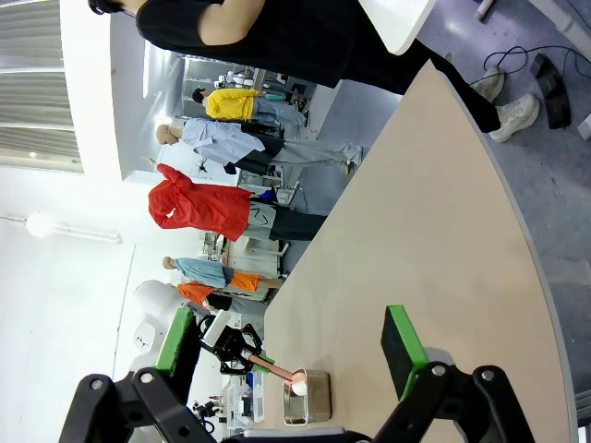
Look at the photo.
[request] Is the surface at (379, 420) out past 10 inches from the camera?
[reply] yes
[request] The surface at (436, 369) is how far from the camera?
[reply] 3.6 inches
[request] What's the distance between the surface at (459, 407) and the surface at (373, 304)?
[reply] 18.6 inches
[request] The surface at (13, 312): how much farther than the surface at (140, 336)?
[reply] 124.4 inches
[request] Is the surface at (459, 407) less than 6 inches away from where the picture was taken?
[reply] yes
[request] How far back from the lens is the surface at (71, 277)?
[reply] 181.3 inches
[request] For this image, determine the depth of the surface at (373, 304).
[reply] 21.5 inches
